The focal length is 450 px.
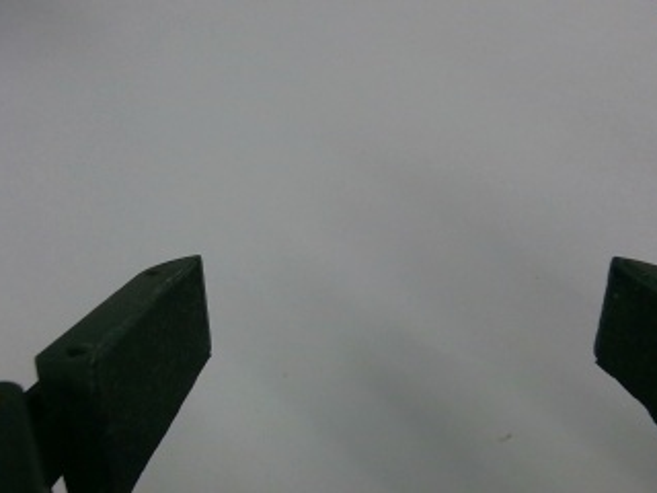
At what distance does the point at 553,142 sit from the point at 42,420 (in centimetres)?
23.6

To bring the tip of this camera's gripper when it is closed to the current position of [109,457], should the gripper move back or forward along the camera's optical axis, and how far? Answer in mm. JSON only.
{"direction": "back", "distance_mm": 46}

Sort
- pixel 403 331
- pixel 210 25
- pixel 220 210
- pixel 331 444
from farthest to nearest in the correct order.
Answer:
pixel 210 25, pixel 220 210, pixel 403 331, pixel 331 444

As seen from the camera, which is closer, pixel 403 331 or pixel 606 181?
pixel 403 331

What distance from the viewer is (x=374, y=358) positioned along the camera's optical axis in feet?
0.524

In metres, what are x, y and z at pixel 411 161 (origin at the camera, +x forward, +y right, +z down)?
(0.215, 0.041, -0.042)

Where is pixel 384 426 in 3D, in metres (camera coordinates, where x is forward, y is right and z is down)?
(0.147, 0.019, 0.060)

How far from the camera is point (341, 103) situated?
9.32 inches

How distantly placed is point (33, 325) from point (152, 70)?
14.9cm

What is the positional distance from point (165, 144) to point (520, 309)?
0.177 metres

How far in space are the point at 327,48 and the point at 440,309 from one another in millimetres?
175

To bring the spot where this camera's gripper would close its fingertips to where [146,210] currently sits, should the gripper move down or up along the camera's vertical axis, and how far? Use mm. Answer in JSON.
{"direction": "up", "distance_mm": 22}

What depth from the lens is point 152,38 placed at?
26.6 cm

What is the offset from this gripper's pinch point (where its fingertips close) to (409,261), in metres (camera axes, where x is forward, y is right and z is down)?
(0.072, 0.016, 0.000)

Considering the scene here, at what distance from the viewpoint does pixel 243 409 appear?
5.89 inches

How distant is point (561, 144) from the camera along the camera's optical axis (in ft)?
0.730

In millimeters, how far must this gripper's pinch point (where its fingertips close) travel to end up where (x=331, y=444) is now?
67

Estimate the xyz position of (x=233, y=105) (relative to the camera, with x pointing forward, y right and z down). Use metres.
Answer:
(0.235, -0.049, -0.073)

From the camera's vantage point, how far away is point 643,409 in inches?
5.92

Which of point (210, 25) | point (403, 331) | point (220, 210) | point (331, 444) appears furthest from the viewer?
point (210, 25)

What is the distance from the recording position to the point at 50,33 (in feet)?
0.876

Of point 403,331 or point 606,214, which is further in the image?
point 606,214

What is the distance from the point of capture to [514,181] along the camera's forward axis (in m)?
0.208

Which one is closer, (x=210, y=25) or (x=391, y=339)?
(x=391, y=339)

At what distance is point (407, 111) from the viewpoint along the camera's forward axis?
23.4cm

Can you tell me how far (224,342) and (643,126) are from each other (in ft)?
0.796

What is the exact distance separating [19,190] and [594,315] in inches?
9.78
